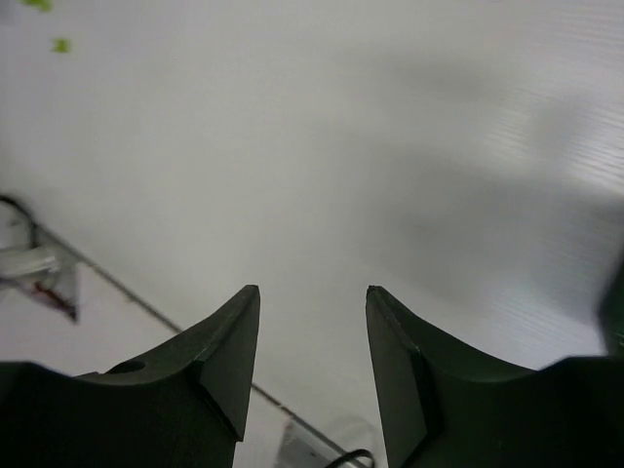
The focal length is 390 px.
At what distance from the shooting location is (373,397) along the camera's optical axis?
14.59 inches

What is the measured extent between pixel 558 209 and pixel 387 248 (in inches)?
5.06

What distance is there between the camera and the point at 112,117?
0.475 meters

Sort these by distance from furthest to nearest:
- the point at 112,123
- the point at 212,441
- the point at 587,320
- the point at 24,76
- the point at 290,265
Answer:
1. the point at 24,76
2. the point at 112,123
3. the point at 290,265
4. the point at 587,320
5. the point at 212,441

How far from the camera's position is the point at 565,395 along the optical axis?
0.037 meters

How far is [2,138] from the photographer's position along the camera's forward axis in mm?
637

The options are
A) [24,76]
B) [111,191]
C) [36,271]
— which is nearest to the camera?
[111,191]

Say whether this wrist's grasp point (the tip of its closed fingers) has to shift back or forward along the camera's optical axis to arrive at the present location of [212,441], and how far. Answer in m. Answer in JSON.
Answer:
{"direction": "back", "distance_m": 0.067}

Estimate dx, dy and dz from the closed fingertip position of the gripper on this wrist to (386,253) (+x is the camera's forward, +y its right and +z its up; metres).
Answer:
(0.181, 0.061, 0.009)

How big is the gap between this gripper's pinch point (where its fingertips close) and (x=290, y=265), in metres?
0.239

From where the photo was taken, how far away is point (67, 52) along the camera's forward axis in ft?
1.611

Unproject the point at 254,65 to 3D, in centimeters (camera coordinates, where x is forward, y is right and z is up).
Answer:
(35.5, -6.0, 16.1)

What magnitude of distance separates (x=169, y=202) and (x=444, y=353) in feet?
1.420

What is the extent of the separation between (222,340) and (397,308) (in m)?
0.053

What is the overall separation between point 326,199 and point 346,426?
0.237 m

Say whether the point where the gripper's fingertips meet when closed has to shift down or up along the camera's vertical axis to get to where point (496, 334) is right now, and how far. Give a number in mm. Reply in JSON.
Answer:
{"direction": "down", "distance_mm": 53}

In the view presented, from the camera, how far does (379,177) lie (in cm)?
31.8

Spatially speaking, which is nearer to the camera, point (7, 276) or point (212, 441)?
point (212, 441)

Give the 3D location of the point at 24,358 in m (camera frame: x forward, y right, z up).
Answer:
(0.787, -0.611, -0.248)

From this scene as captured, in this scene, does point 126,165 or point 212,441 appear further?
point 126,165

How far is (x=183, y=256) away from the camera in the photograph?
0.465 metres

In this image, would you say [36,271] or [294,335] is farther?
[36,271]

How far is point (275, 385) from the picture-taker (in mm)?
436

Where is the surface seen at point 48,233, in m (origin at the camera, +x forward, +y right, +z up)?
(0.627, -0.448, 0.009)

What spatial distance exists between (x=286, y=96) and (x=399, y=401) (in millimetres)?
307

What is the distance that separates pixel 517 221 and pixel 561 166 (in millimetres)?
46

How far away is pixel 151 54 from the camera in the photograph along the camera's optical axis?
0.417m
